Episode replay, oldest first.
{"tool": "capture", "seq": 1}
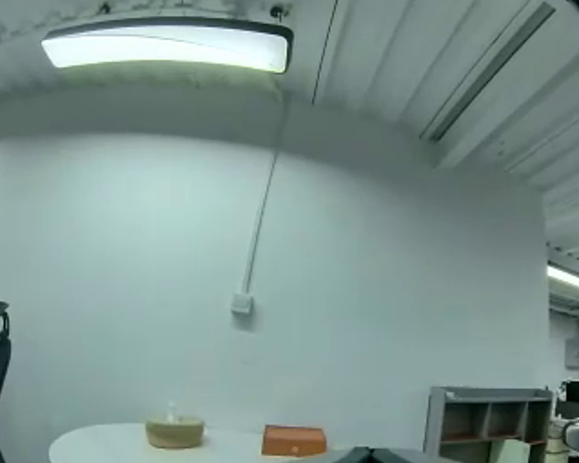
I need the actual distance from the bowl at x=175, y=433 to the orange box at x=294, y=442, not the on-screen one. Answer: around 0.44 m
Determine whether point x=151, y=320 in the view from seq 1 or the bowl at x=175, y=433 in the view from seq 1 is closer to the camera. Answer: the bowl at x=175, y=433 in the view from seq 1
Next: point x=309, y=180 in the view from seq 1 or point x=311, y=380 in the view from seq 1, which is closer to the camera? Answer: point x=311, y=380 in the view from seq 1
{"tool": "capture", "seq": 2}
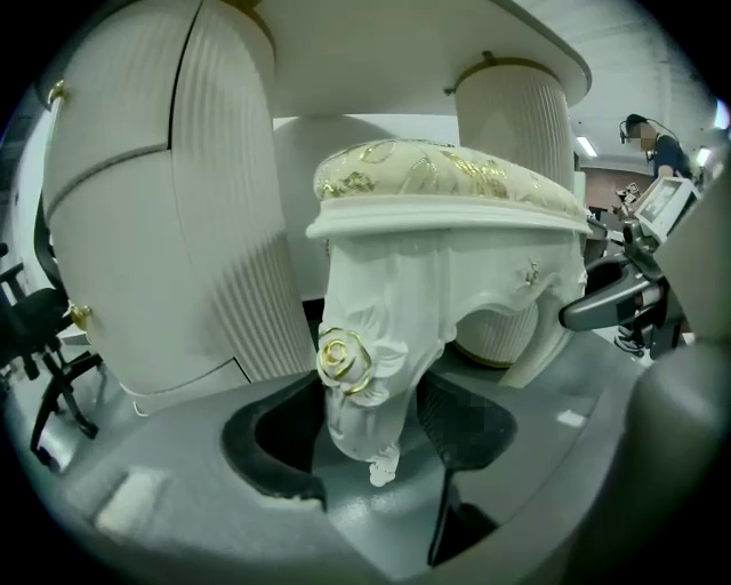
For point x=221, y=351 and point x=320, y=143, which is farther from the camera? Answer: point x=320, y=143
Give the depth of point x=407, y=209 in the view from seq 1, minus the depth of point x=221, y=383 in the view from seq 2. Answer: 1.34 m
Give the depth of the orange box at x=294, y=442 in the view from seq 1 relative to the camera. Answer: around 0.83 m
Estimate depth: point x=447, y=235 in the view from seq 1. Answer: around 1.46 m
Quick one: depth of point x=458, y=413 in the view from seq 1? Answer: around 1.04 m
